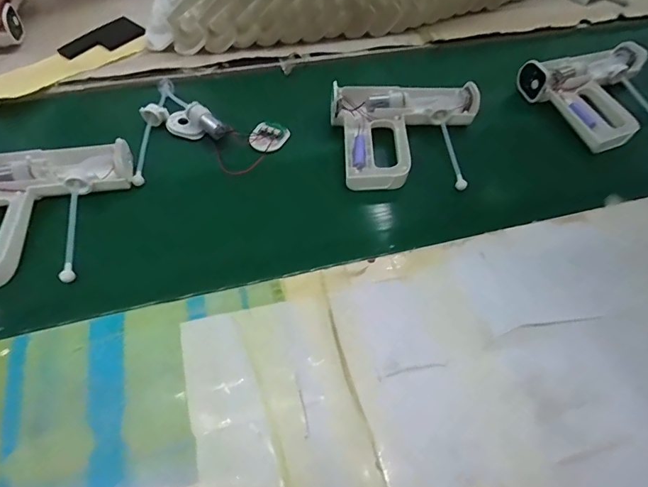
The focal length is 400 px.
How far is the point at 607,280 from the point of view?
448 mm

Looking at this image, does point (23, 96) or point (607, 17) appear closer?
point (23, 96)

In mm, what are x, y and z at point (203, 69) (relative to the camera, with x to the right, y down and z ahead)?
(-197, -280, 656)

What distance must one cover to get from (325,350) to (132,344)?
18.2 centimetres

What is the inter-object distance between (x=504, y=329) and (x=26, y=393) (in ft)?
1.470

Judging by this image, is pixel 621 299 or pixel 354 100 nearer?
pixel 621 299

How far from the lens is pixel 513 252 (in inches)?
18.23

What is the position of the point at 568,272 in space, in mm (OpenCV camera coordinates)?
(268, 33, 450)

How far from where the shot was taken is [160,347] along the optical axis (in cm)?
37.2

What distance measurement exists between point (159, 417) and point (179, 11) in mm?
629

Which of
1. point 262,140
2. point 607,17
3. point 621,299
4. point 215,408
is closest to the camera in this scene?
point 215,408

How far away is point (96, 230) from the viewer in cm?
51.0

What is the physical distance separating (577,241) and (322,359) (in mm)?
331

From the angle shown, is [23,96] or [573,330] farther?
[23,96]

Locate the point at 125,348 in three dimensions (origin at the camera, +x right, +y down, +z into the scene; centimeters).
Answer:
(-18.6, 9.9, 36.8)

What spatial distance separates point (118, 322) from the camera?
1.252 ft

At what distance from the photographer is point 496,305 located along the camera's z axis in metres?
0.424

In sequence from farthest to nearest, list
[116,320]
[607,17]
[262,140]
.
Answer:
1. [607,17]
2. [262,140]
3. [116,320]

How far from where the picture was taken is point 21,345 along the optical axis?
36.5 centimetres

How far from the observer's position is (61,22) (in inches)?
28.73

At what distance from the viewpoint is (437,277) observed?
1.432 ft

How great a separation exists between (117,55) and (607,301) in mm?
797

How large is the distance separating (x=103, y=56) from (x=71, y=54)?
0.054m
